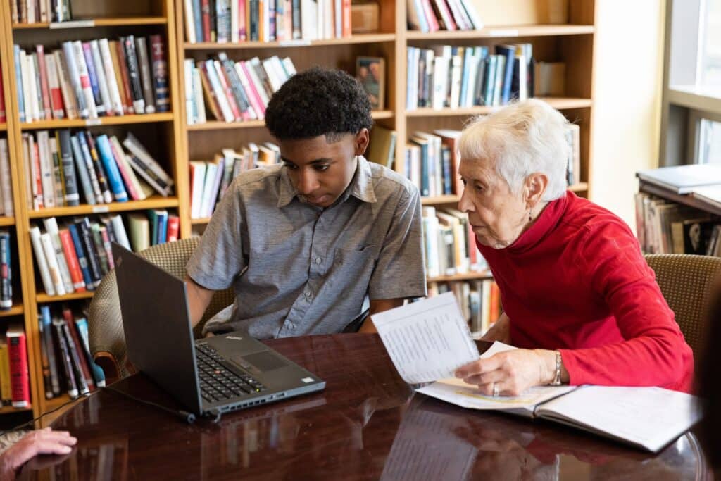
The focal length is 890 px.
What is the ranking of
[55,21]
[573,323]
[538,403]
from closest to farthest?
[538,403]
[573,323]
[55,21]

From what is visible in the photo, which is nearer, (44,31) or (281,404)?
(281,404)

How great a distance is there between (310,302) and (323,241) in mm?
144

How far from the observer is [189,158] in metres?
3.48

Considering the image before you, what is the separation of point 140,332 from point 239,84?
1848 millimetres

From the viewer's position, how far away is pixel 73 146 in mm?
3188

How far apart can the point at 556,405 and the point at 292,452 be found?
42 centimetres

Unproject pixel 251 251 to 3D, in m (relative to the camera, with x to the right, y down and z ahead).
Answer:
(-0.25, 0.02, 2.07)

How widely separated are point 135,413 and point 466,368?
0.56 meters

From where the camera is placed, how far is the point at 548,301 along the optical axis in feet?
5.95

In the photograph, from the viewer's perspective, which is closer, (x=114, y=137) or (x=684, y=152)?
(x=114, y=137)

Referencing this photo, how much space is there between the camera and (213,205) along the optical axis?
337 cm

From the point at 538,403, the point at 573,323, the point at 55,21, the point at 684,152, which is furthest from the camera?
the point at 684,152

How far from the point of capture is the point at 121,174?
3.26m

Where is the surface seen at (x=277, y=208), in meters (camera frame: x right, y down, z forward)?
(-0.19, -0.08, 2.07)

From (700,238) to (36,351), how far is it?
7.83 ft

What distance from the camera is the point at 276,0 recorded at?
3.24 meters

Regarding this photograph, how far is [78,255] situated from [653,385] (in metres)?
2.32

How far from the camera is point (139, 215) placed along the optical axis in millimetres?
3365

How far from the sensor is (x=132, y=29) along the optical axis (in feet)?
11.0

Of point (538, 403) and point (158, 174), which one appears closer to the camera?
point (538, 403)

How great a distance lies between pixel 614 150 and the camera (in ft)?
12.8

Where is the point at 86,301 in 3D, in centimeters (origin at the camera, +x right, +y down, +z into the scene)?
(-105, 23, 342)
